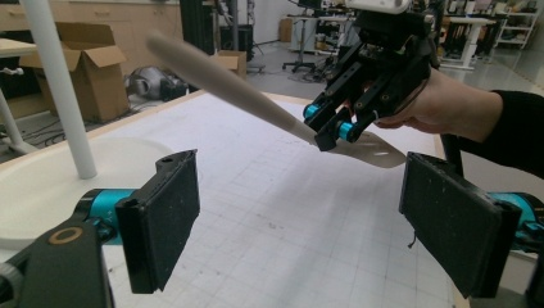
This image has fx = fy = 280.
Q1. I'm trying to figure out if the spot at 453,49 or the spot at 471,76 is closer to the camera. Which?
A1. The spot at 471,76

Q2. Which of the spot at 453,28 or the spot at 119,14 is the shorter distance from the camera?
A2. The spot at 119,14

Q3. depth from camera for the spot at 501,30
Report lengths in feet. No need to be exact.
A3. 17 feet

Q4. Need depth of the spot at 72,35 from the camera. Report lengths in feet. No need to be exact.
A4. 7 feet

